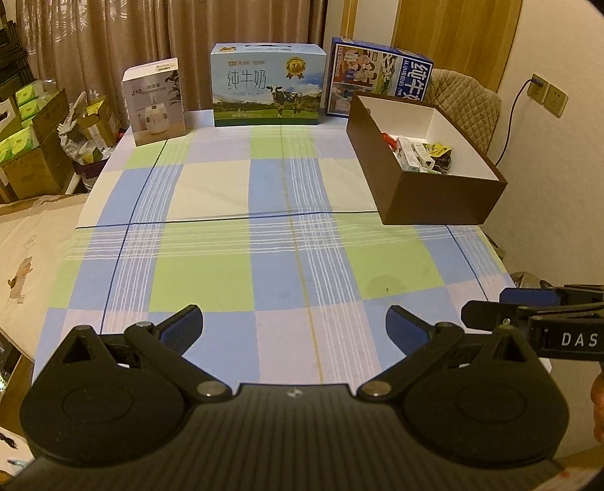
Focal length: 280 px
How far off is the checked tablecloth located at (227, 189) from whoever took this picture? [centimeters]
51
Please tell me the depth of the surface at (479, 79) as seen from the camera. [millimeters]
728
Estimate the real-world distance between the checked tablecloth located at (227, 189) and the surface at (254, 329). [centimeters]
28
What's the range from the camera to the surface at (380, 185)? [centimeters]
49
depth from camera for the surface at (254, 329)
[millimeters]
339
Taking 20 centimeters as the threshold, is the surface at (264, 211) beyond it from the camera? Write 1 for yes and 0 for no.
1
